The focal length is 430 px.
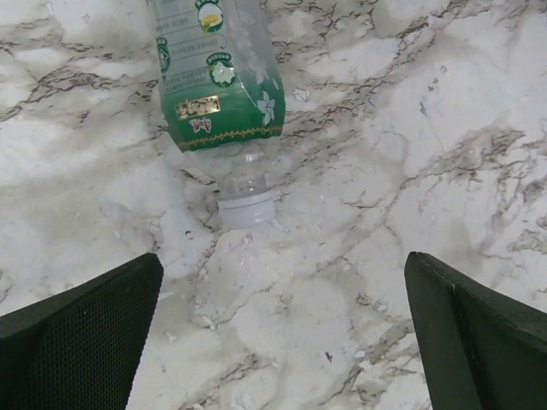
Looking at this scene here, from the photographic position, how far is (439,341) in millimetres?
114

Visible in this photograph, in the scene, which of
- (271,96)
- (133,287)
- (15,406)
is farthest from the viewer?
(271,96)

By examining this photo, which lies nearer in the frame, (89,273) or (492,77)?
(89,273)

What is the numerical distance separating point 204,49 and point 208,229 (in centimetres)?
11.2

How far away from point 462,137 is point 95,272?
0.280 m

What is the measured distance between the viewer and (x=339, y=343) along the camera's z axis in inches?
12.08

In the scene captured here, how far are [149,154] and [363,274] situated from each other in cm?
16.8

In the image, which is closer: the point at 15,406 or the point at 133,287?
the point at 15,406

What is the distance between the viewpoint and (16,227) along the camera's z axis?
0.235m

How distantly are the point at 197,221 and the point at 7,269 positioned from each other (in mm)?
102

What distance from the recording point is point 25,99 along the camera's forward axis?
9.14 inches

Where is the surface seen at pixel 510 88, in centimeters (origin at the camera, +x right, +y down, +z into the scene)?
(19.9, -9.8, 34.6)

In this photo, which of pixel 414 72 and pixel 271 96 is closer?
pixel 271 96

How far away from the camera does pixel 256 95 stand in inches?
8.06

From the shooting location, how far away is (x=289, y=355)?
0.294m

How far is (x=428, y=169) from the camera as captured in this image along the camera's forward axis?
32.2 centimetres

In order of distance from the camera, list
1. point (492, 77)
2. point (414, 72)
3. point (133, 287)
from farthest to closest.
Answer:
1. point (492, 77)
2. point (414, 72)
3. point (133, 287)

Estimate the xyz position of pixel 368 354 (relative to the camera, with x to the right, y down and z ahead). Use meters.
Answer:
(0.071, 0.112, 0.316)

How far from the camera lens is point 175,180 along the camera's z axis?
26.1cm

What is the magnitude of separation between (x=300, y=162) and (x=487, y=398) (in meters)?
0.214

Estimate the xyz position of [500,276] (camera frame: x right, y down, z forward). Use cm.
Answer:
(19.7, 6.2, 35.7)

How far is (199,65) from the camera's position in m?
0.199

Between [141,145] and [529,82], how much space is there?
320 millimetres
